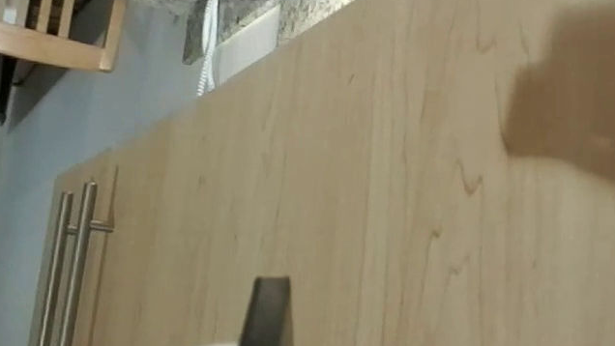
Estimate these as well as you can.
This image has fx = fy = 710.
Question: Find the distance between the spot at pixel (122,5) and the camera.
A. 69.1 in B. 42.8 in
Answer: A. 69.1 in

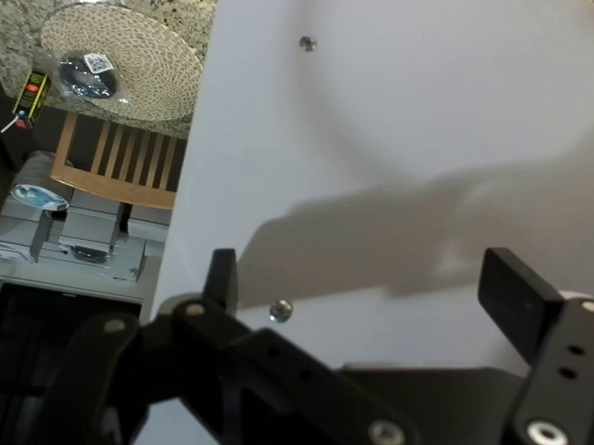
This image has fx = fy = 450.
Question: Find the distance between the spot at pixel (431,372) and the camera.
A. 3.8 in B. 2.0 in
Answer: A. 3.8 in

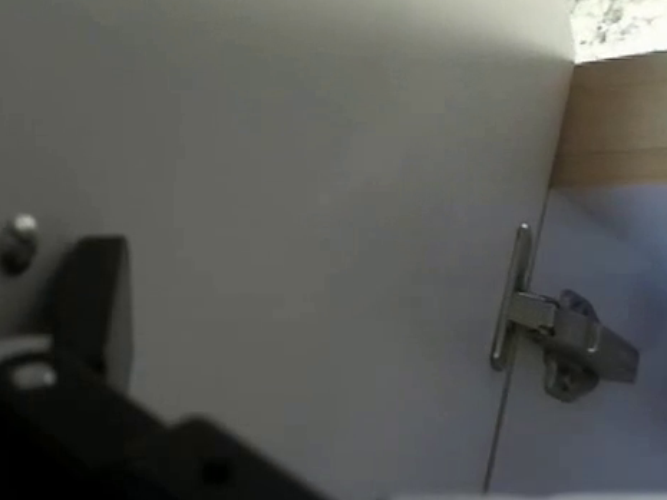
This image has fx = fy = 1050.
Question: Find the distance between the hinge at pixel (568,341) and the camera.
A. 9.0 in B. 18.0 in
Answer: B. 18.0 in

